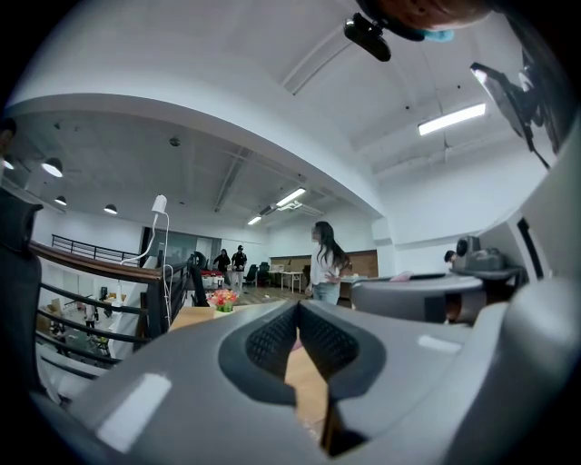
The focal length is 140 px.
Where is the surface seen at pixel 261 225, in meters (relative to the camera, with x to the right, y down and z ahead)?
(-1.457, -0.298, 6.069)

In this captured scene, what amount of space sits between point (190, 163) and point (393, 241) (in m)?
5.048

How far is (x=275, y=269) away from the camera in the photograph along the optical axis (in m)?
5.566

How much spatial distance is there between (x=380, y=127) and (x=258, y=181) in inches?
122.24

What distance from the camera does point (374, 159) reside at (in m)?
2.533

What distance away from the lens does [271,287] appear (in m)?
5.210

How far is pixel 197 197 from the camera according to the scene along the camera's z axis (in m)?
4.259

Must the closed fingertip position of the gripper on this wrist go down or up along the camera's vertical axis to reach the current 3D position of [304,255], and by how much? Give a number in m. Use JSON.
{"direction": "down", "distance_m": 0.757}

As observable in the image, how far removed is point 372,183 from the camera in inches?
103.34

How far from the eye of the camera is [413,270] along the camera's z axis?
7.469 ft

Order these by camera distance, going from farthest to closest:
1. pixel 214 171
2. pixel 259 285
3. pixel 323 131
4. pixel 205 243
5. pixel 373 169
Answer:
1. pixel 259 285
2. pixel 205 243
3. pixel 214 171
4. pixel 373 169
5. pixel 323 131

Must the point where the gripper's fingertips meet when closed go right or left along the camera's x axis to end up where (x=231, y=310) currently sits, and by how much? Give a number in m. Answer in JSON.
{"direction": "left", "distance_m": 0.336}

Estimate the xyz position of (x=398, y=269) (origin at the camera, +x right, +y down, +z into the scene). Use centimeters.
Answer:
(221.9, 79.3, 246.8)

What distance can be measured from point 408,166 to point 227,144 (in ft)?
13.016

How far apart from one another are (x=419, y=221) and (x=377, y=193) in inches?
42.57

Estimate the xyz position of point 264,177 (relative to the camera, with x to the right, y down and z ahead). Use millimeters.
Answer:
(-780, -1448, 3427)

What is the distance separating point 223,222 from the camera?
510.0 cm

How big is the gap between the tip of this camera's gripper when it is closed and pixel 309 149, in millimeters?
1639

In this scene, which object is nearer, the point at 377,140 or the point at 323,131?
the point at 323,131

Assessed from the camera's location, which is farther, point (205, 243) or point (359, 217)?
point (205, 243)

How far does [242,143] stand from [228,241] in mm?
4730

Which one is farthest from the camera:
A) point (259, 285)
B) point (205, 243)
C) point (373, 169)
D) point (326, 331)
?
point (259, 285)

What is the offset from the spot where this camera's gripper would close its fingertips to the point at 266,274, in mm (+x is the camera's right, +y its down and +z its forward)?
(-1192, 1763, 5523)

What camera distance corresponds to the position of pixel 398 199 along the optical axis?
2.606 metres

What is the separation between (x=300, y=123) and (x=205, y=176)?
122.35 inches

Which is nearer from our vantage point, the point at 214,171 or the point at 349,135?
the point at 349,135

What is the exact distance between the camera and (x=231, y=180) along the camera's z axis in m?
3.444
